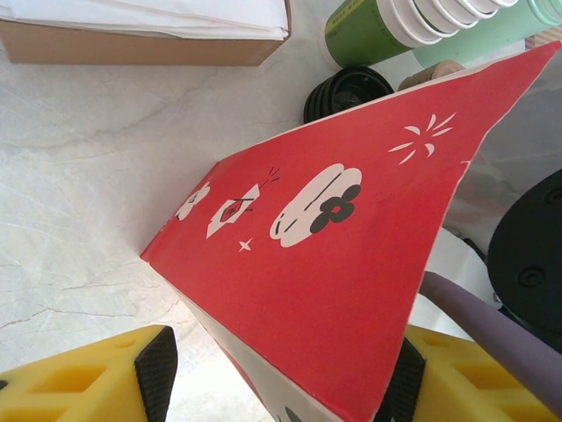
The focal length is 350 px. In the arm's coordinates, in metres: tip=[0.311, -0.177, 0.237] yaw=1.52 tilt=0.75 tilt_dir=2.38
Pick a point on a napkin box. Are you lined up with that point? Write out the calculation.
Napkin box: at (30, 43)
Spot straight below the gripper: (278, 342)
Gap right in the image ≈ -0.076 m
Gap up in the image ≈ 0.157 m
Image right, in the arm's axes = (cos(yaw), sin(yaw)) = (cos(1.52), sin(1.52)) = (0.051, 0.999)
Image up, in the arm's axes = (-sin(yaw), cos(yaw)) = (-0.999, 0.051)
Move = gap right × image right + gap up × image up = -0.076 × (0.051, 0.999) + 0.157 × (-0.999, 0.051) = (-0.161, -0.068) m
Goal = tip + move = (0.311, -0.177) + (-0.161, -0.068) = (0.150, -0.245) m
Distance to move = √((-0.161)² + (-0.068)²) = 0.175 m
Lined up (within 0.02 m)? 0.175 ≥ 0.02, so no
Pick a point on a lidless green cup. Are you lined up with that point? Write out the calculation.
Lidless green cup: at (357, 35)
Spot straight below the gripper: (278, 342)
Gap right in the image ≈ 0.181 m
Gap up in the image ≈ 0.224 m
Image right, in the arm's axes = (cos(yaw), sin(yaw)) = (cos(1.52), sin(1.52)) = (0.051, 0.999)
Image up, in the arm's axes = (-sin(yaw), cos(yaw)) = (-0.999, 0.051)
Move = gap right × image right + gap up × image up = 0.181 × (0.051, 0.999) + 0.224 × (-0.999, 0.051) = (-0.215, 0.192) m
Goal = tip + move = (0.311, -0.177) + (-0.215, 0.192) = (0.096, 0.015) m
Distance to move = √((-0.215)² + 0.192²) = 0.288 m
Lined up (within 0.02 m)? 0.288 ≥ 0.02, so no
